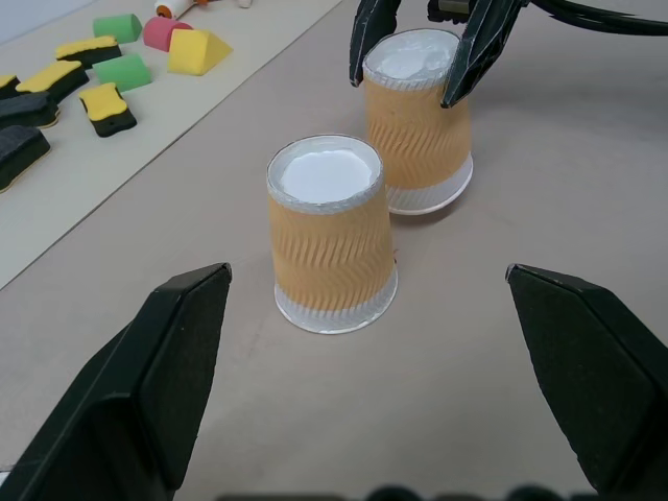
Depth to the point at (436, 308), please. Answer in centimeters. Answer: about 22.6 centimeters
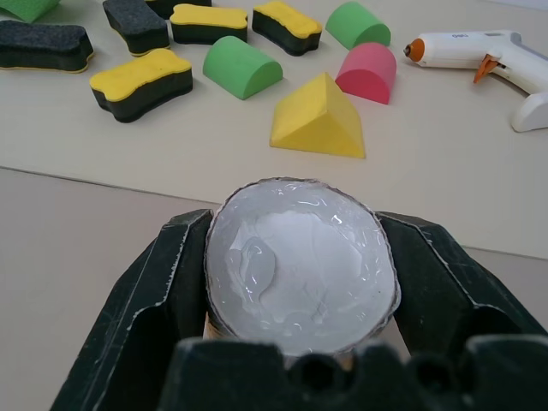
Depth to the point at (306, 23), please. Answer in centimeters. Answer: about 32.5 centimeters
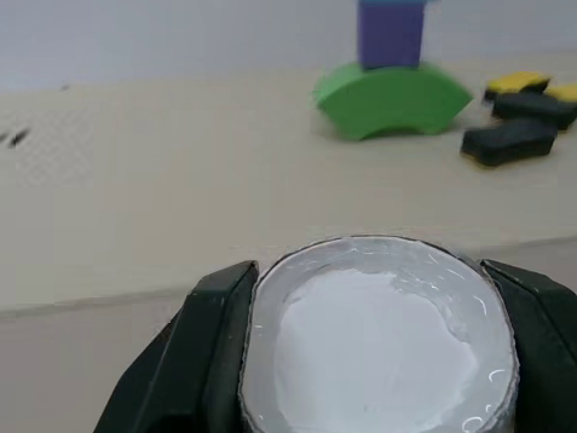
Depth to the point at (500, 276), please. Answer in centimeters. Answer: about 9.0 centimeters
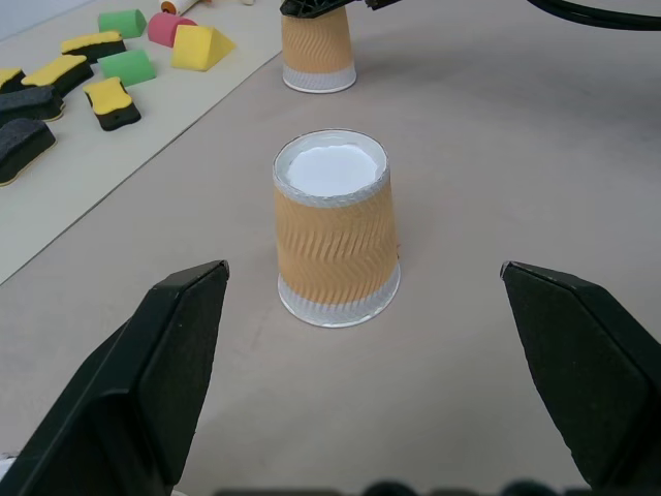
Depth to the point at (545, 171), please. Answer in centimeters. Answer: about 29.6 centimeters
